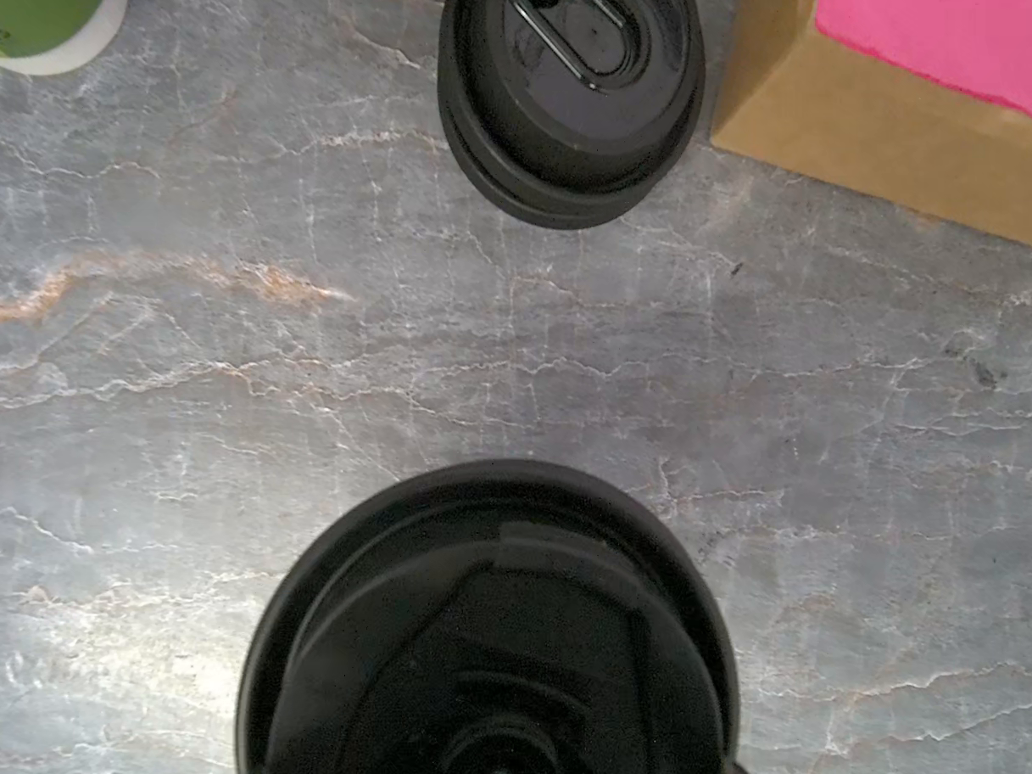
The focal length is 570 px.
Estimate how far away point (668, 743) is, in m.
0.09
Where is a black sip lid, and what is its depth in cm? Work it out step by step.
Location: (571, 64)
Edges: (439, 105), (700, 105)
Size in the image = 700 - 439 = 261 px
Real size ~ 8.4 cm
Depth = focal length * real size / size in the image = 570 * 8.4 / 261 = 18.3 cm
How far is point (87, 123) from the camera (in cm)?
19.1
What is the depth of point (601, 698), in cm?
8.6
